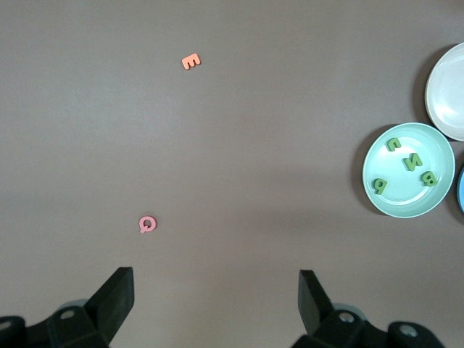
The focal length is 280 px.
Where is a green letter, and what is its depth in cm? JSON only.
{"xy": [413, 161], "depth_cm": 59.0}
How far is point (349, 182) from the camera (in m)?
0.60
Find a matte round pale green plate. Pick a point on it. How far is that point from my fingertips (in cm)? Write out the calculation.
Where the fingertips would meet: pixel (216, 283), depth ≈ 16.4 cm
Matte round pale green plate: pixel (407, 184), depth ≈ 60.4 cm
Forward = object depth - fingertip depth = 60.4 - 16.4 = 44.0 cm
Right of the fingertips ≈ 38.4 cm
Down from the fingertips ≈ -4.6 cm
Straight-line distance = √(forward² + right² + down²) = √(44.0² + 38.4² + (-4.6)²) = 58.6 cm
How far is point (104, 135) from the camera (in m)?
0.55
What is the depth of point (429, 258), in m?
0.64
